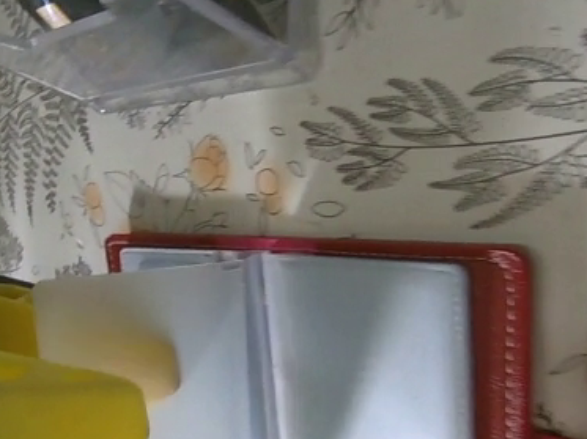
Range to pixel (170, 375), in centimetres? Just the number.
17
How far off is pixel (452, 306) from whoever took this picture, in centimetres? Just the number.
13
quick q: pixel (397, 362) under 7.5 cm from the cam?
No.
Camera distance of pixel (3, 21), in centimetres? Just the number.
28
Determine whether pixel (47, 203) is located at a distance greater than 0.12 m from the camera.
Yes.
